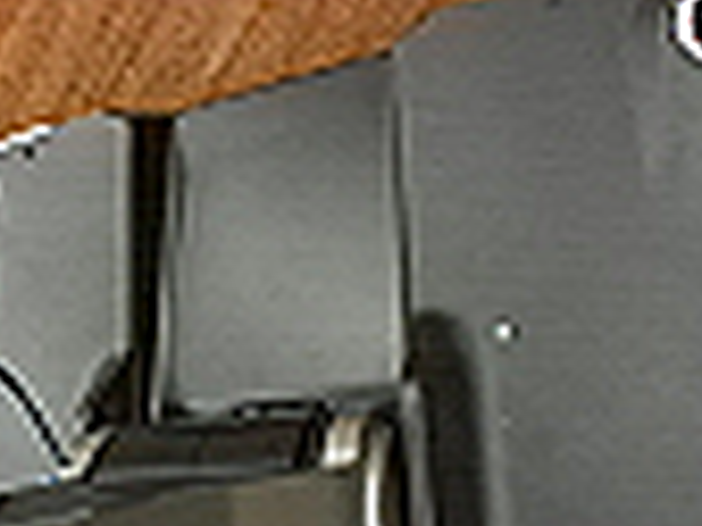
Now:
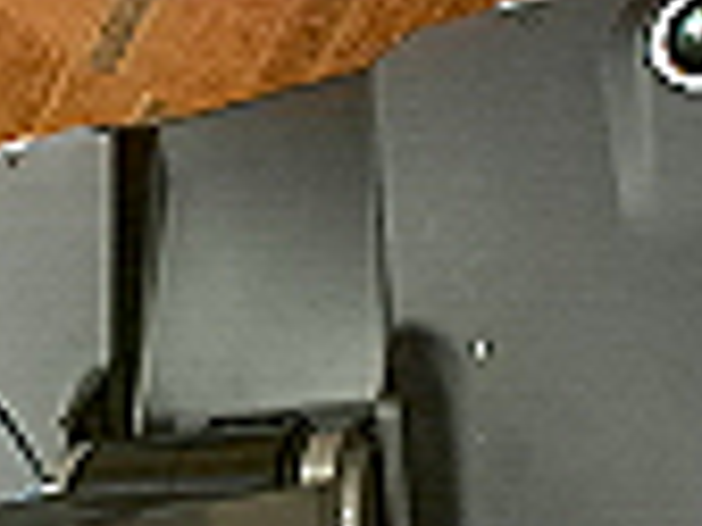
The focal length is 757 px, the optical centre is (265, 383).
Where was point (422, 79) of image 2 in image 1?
[442, 59]
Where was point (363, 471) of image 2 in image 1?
[386, 455]
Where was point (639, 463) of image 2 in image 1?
[665, 446]
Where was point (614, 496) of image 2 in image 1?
[639, 480]
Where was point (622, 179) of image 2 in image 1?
[648, 158]
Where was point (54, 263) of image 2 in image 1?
[71, 250]
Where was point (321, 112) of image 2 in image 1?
[340, 95]
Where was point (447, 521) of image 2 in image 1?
[470, 506]
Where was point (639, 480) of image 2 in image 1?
[665, 463]
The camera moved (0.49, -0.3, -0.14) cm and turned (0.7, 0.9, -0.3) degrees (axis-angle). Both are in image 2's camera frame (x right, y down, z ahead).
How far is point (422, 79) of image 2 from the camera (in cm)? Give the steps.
Match in image 1: (442, 59)
Lens distortion: small
Corrected for the turn = (442, 59) rotated by (-0.7, -0.9, 0.3) degrees = (430, 72)
Shift in x = 430 - 422 = 8 px, too small to triangulate
Depth ≈ 42.5 cm
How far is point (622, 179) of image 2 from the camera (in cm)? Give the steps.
Match in image 1: (648, 158)
Lens distortion: small
Corrected for the turn = (648, 158) rotated by (-0.7, -0.9, 0.3) degrees = (633, 172)
Shift in x = 633 - 622 = 11 px
Pixels from centre = 633 - 265 = 368 px
Depth = (focal length × move right - pixels from centre × move ahead) / shift = (757 × 0.49 - 368 × (-0.14)) / 11 = (370.93 - (-51.52)) / 11 = 422.45 / 11 = 38.4 cm
